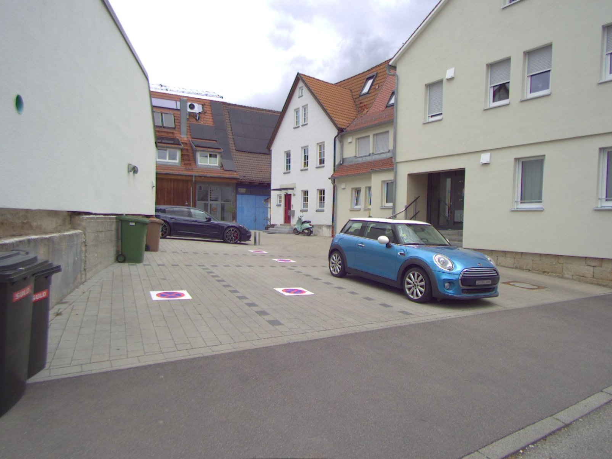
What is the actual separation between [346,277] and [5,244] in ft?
20.5

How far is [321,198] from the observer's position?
75.2 ft

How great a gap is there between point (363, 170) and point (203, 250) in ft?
33.6

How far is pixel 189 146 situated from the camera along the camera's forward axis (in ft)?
106

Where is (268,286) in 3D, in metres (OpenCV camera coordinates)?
(-0.72, 1.04, 7.08)

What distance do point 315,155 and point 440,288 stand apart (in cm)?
1768

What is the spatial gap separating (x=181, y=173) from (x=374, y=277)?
25288 mm

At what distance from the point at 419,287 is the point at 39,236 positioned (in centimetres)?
577

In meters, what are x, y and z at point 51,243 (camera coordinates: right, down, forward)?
(-3.46, 0.18, 4.97)

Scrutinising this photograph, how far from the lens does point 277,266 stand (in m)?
9.41

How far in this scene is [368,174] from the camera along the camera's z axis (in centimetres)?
1934

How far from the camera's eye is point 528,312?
20.6 ft

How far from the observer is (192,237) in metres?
16.1

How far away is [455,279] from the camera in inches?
252

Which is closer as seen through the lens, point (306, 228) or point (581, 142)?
point (581, 142)

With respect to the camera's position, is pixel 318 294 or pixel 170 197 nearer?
pixel 318 294

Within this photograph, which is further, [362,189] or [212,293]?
[362,189]

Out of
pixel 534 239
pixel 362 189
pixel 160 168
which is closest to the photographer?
pixel 534 239

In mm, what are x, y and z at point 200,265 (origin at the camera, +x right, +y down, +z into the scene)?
(-2488, 813, 8784)

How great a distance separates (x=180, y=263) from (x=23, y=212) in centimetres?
416

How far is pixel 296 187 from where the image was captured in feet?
81.0

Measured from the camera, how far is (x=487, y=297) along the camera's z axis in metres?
7.30

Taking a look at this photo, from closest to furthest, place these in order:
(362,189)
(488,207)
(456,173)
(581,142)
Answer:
1. (581,142)
2. (488,207)
3. (456,173)
4. (362,189)
